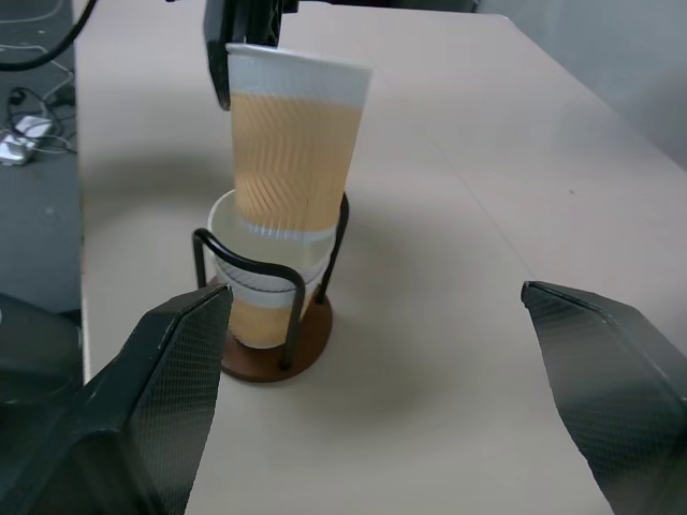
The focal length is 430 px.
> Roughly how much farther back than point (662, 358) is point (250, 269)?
Approximately 14.4 centimeters.
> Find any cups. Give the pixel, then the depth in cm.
(263, 281), 22.4 centimeters
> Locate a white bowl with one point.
This photo doesn't show any white bowl.
